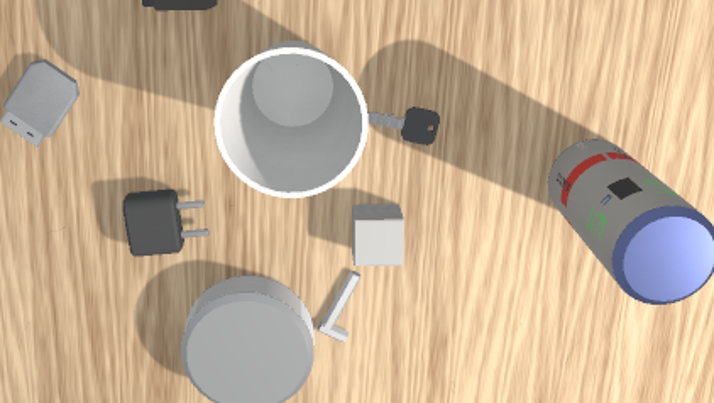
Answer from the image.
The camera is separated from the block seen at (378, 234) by 0.55 metres.
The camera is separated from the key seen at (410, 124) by 0.56 metres.
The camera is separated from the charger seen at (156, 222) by 0.55 metres.
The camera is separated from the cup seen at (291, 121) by 0.55 metres.
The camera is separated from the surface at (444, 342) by 0.61 metres.
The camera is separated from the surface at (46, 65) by 0.53 metres.
